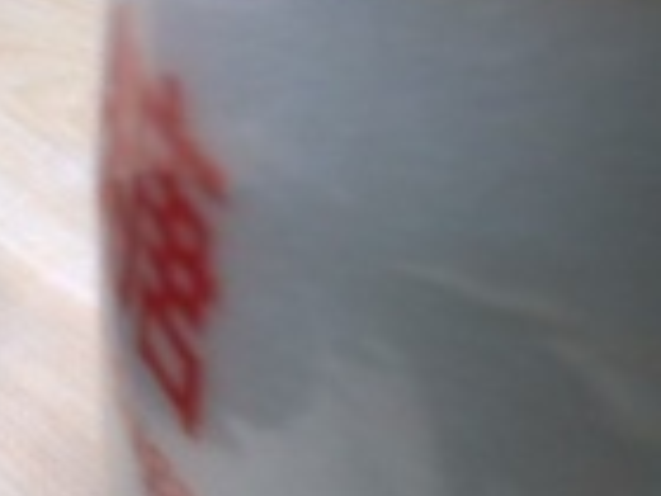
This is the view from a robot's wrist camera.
[request] Depth-wise, point (82, 224) or point (21, 375): which comes first?
[reply] Between point (21, 375) and point (82, 224), the nearer to the camera turns out to be point (21, 375).
[request] What is the distance between the camera and point (54, 87)?
[reply] The image puts point (54, 87) at a depth of 28.3 cm.
[request] Is it more than 10 cm from the camera to point (25, 436)?
[reply] yes
[request] For this image, is point (30, 63) less than 60 cm away from the camera?
[reply] yes
[request] Report the depth value at point (11, 337).
[reply] Point (11, 337) has a depth from the camera of 20.4 cm.
[request] Quick one: depth of point (87, 427)?
[reply] Point (87, 427) has a depth from the camera of 18.8 cm.
